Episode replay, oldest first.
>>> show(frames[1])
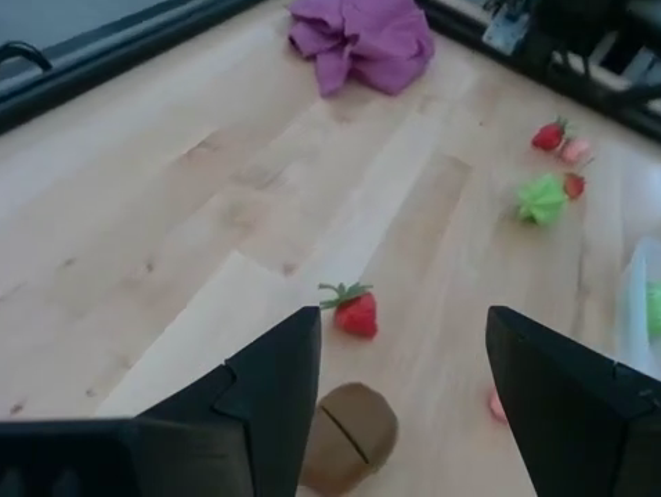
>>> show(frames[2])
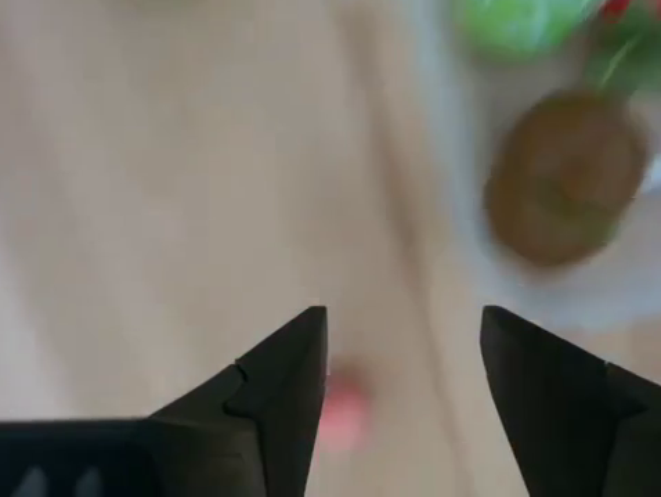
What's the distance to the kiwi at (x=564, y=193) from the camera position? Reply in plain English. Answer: Its depth is about 15.0 centimetres.
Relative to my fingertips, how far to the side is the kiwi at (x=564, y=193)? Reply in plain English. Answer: 5.6 centimetres right to line up with the kiwi at (x=564, y=193).
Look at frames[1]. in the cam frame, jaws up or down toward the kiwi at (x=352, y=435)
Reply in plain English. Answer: Nudge it down.
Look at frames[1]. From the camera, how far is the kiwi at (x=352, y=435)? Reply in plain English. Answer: 24.1 centimetres or so.
